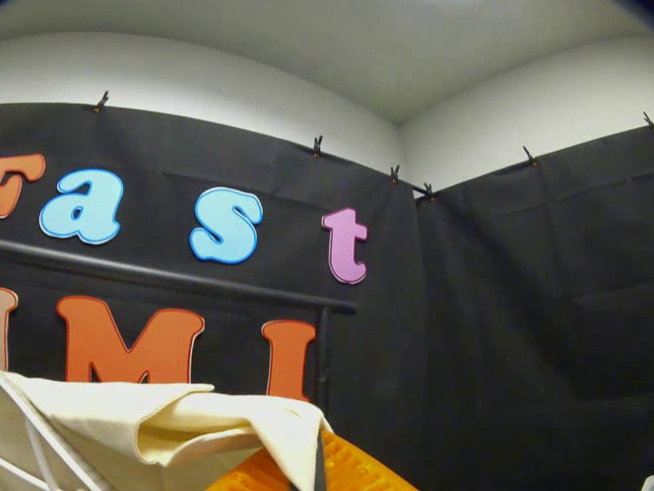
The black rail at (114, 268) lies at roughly 20.9 centimeters from the camera.
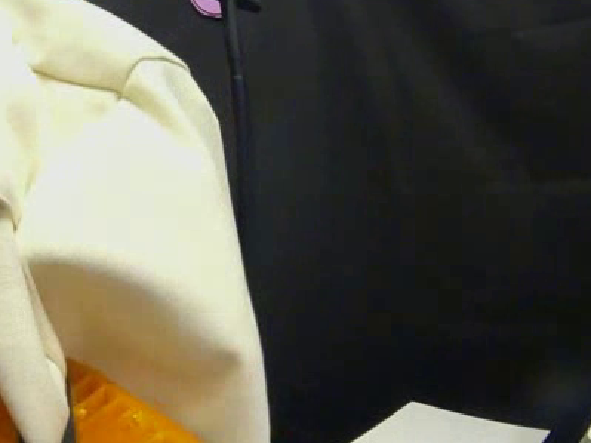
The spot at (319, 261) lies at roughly 132.9 centimeters from the camera.
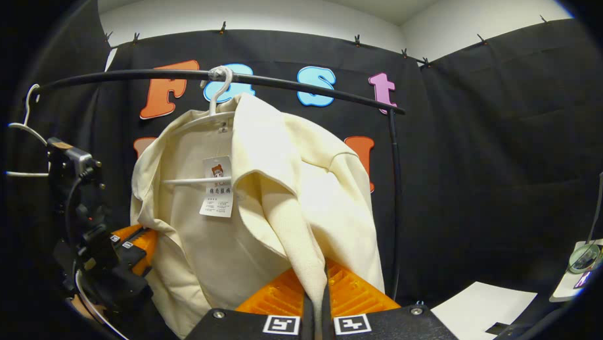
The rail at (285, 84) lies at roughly 33.5 centimeters from the camera.
